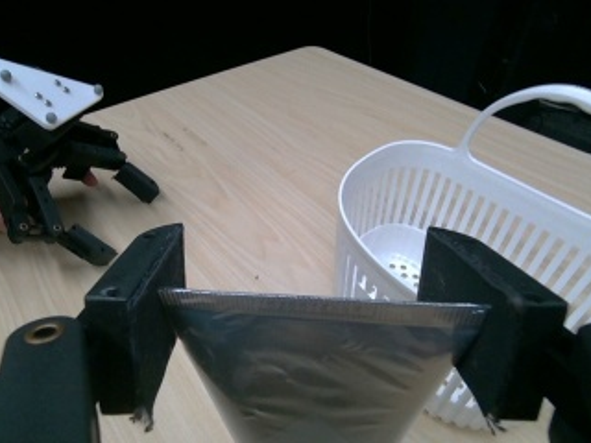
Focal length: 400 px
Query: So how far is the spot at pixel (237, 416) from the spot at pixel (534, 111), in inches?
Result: 81.2 in
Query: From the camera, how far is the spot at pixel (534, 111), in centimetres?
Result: 179.7 cm
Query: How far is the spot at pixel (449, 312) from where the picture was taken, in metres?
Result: 0.072 m
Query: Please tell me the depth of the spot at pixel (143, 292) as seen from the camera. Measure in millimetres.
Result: 68 mm
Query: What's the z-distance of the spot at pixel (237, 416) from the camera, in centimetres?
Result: 8.6 cm
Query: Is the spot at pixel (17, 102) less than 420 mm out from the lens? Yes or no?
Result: yes
